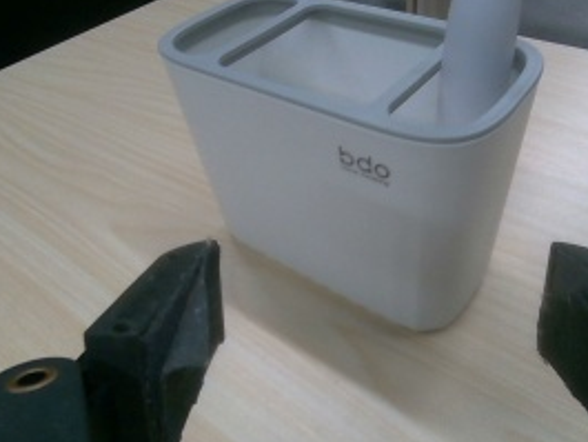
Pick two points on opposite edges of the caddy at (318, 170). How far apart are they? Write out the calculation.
Real size ≈ 12.9 cm
Edges: (292, 268), (365, 5)
Size in the image = sqrt((365 - 292)^2 + (268 - 5)^2) = 273 px
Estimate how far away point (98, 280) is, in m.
0.26
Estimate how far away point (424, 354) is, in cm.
21.9
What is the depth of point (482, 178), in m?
0.16
